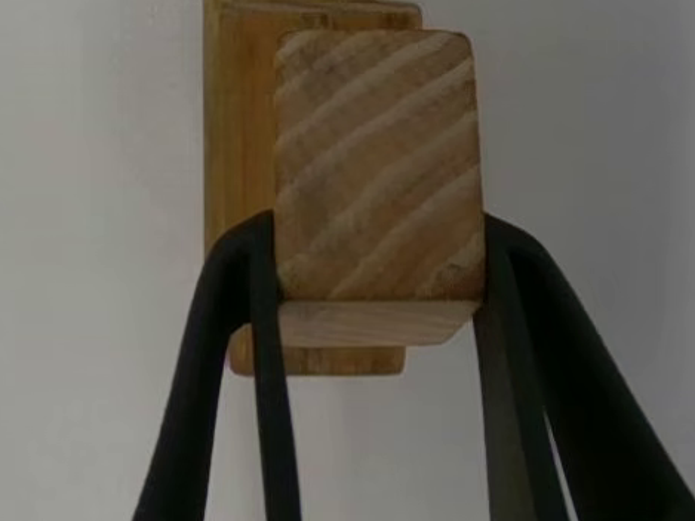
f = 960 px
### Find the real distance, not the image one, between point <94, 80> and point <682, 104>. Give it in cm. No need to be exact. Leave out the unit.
11

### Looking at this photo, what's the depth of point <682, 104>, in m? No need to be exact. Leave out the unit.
0.19

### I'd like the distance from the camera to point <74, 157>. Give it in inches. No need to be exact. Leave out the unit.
8

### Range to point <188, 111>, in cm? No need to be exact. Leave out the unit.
19

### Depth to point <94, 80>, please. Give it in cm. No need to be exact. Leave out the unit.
19

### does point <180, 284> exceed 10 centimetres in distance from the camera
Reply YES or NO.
YES

